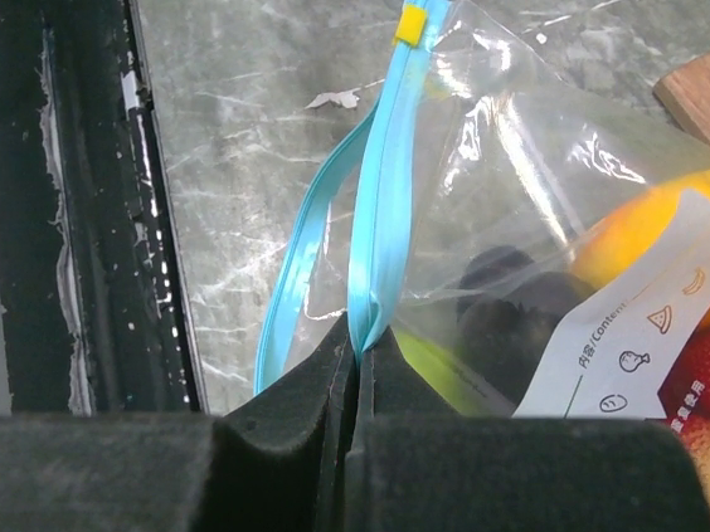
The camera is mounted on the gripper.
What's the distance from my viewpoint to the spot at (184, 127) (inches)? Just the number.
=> 14.6
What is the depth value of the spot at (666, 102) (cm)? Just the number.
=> 29.6
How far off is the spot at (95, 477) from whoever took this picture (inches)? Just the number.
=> 1.3
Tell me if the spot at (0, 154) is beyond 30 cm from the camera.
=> yep
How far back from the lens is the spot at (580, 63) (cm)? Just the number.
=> 31.8
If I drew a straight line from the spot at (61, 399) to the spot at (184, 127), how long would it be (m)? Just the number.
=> 0.187
